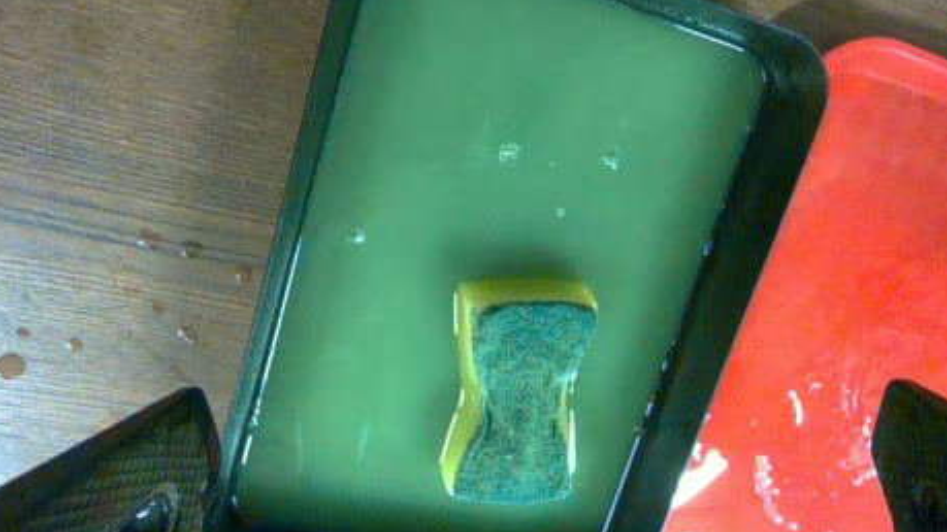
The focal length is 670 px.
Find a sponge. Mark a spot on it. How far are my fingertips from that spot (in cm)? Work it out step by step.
Where the fingertips would meet: pixel (543, 421), depth ≈ 9.5 cm
Sponge: pixel (523, 318), depth ≈ 26.6 cm
Forward = object depth − fingertip depth = 26.6 − 9.5 = 17.1 cm
Right of the fingertips ≈ -1.0 cm
Down from the fingertips ≈ 1.9 cm
Distance = √(forward² + right² + down²) = √(17.1² + (-1.0)² + 1.9²) = 17.2 cm
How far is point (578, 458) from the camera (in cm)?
31.4
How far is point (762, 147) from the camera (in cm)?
29.1
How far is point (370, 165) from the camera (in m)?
0.26
